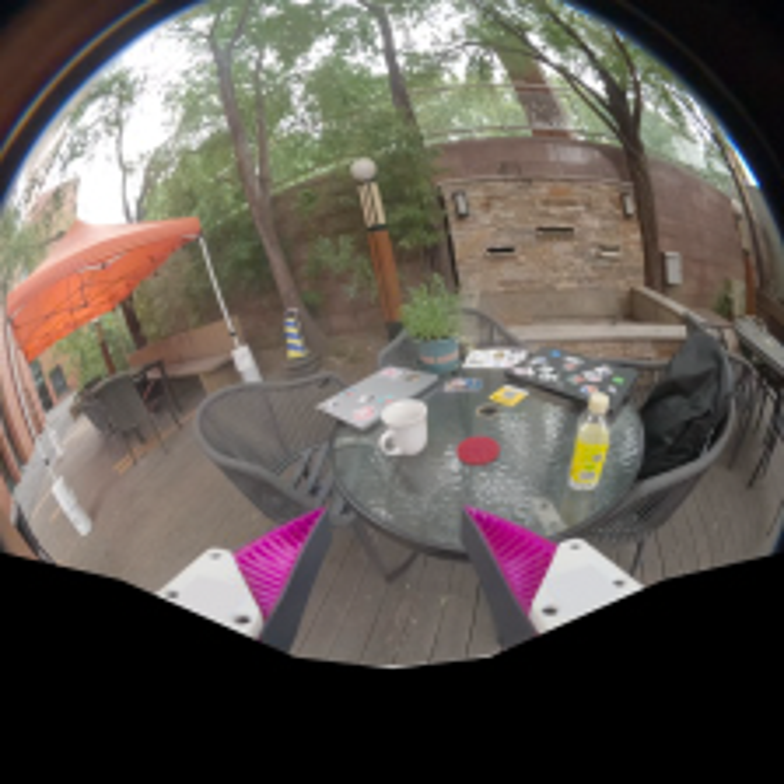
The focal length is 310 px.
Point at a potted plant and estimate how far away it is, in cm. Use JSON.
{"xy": [432, 313], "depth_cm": 90.6}
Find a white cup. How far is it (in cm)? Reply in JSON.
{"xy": [407, 439], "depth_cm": 61.4}
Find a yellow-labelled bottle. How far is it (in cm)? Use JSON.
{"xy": [593, 442], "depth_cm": 41.6}
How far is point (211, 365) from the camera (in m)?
2.974
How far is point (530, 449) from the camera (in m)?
0.579
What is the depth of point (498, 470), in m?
0.550
